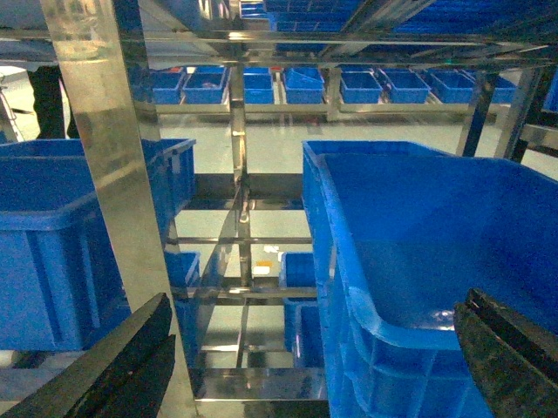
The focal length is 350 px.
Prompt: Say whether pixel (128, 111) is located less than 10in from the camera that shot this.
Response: yes

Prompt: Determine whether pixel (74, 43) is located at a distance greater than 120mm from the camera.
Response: yes

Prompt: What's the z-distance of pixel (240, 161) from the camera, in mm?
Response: about 1013mm

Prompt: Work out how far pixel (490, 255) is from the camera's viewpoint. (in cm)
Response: about 61.0cm

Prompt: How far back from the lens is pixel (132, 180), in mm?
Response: about 233mm

